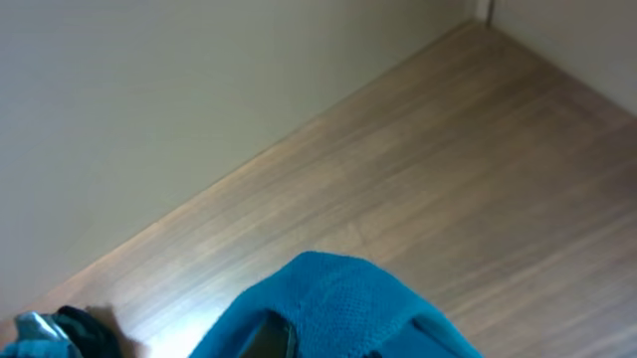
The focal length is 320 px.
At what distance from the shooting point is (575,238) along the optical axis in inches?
18.81

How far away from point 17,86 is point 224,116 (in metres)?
0.321

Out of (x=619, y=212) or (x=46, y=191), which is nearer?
(x=619, y=212)

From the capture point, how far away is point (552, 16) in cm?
58.0

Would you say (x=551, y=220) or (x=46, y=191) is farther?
(x=46, y=191)

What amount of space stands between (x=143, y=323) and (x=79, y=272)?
30.6 cm

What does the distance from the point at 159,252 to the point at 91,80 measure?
43.3cm

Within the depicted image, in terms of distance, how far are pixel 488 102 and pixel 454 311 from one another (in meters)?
0.399

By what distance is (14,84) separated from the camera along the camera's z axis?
18.42 inches

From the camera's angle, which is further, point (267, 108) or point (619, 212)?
point (267, 108)

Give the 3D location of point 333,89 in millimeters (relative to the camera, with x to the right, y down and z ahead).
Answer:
(43, -205, 739)

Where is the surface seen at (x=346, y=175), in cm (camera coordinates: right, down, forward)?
(6.6, -0.6, 67.7)

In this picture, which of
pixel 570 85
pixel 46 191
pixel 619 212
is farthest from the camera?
pixel 46 191

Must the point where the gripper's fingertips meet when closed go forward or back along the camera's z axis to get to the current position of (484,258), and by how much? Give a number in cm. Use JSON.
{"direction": "forward", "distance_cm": 41.7}

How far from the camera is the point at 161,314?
27.36 inches

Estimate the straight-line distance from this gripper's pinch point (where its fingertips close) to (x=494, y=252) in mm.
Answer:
511

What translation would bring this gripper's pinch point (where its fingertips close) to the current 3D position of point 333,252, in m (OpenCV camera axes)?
(0.035, 0.105, 0.517)

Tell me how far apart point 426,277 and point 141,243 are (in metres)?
0.688

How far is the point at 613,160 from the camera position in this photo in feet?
1.655

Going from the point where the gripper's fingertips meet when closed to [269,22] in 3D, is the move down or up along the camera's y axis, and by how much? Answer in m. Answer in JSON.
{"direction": "up", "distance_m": 0.306}

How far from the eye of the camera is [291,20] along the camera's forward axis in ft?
1.879

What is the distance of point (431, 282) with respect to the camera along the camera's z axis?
52.4 cm

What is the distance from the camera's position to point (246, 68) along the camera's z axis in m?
0.610

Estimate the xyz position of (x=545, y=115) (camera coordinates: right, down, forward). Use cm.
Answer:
(41.5, -11.3, 57.6)

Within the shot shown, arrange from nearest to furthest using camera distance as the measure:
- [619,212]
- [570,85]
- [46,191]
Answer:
[619,212], [570,85], [46,191]

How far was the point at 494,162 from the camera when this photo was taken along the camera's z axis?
0.574m

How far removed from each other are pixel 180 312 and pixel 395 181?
52.5cm
